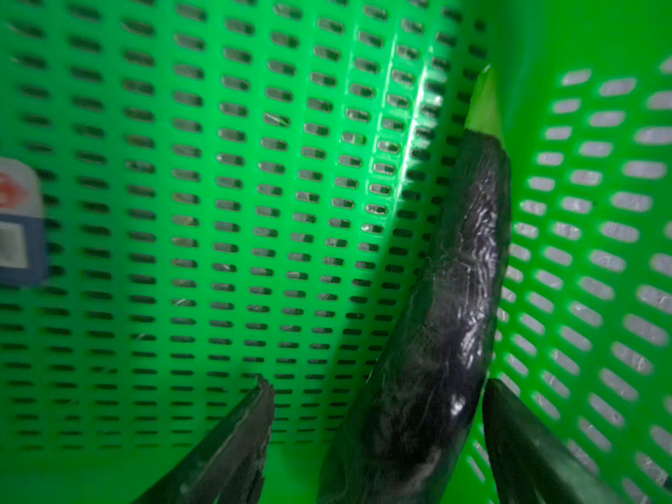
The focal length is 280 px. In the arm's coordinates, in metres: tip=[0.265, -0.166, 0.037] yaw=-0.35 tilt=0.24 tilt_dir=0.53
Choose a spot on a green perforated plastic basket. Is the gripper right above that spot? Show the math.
Green perforated plastic basket: pixel (237, 139)
Where the gripper would land: (378, 400)
Error right in the image ≈ -0.041 m
Error up in the image ≈ 0.079 m
Image right, in the arm's axes = (cos(yaw), sin(yaw)) = (cos(-0.35), sin(-0.35)) = (0.939, -0.343)
Image up, in the arm's axes = (-sin(yaw), cos(yaw)) = (0.343, 0.939)
Move = error right * image right + error up * image up = -0.041 * (0.939, -0.343) + 0.079 * (0.343, 0.939) = (-0.011, 0.088) m
Target = tip + move = (0.265, -0.166) + (-0.011, 0.088) = (0.254, -0.078) m
Length of the move = sqrt((-0.011)^2 + 0.088^2) = 0.089 m
Lined up (within 0.02 m)? 0.089 >= 0.02, so no
